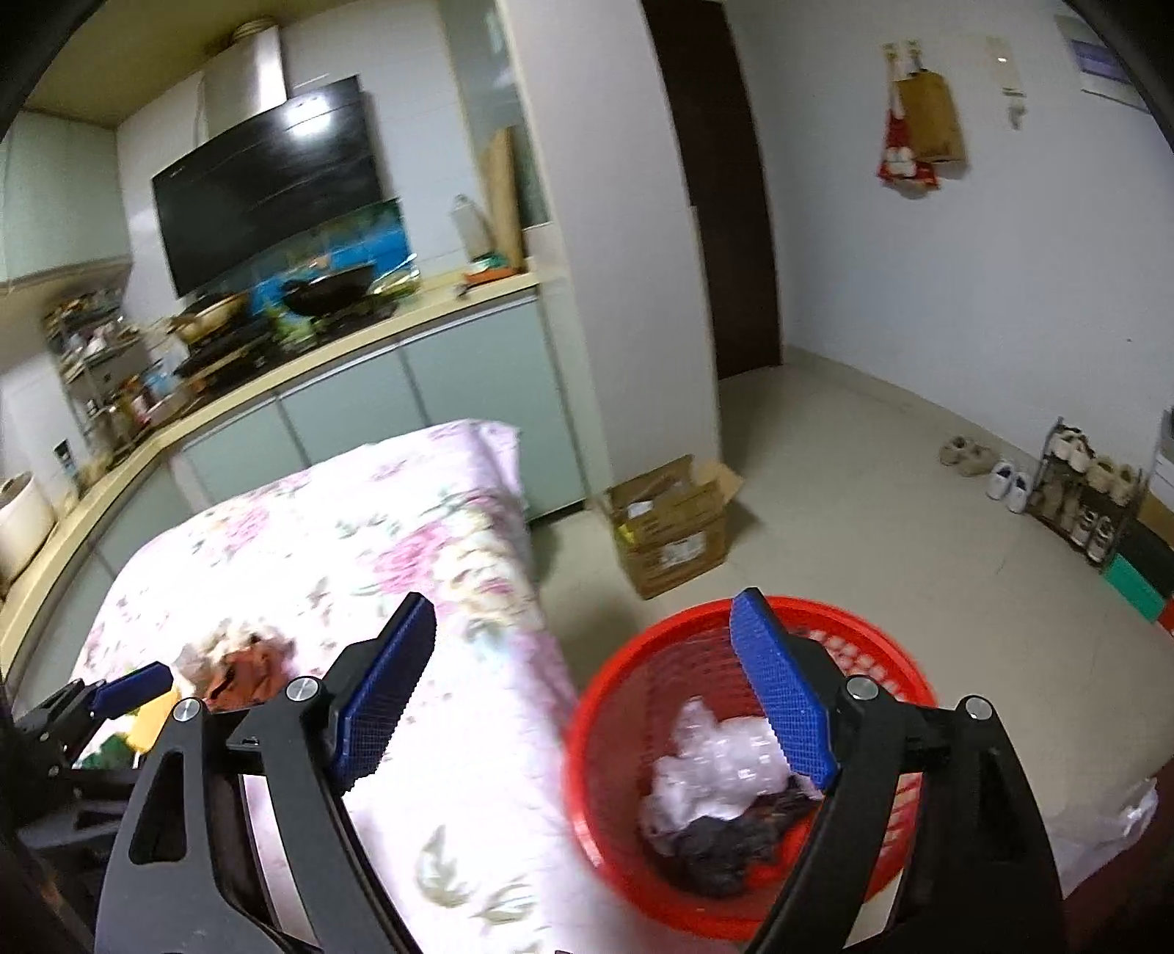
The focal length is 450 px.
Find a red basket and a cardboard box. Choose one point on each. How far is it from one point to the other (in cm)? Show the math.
Red basket: pixel (621, 730), depth ≈ 24.4 cm
Cardboard box: pixel (666, 514), depth ≈ 104.6 cm
Difference across the image ≈ 18.8 cm
Depth difference = 104.6 - 24.4 = 80.2 cm
Straight-line distance = sqrt(difference across the image^2 + depth difference^2) = sqrt(18.8^2 + 80.2^2) = 82.4 cm
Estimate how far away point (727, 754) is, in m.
0.273
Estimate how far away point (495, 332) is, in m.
1.120
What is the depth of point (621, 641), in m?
1.043
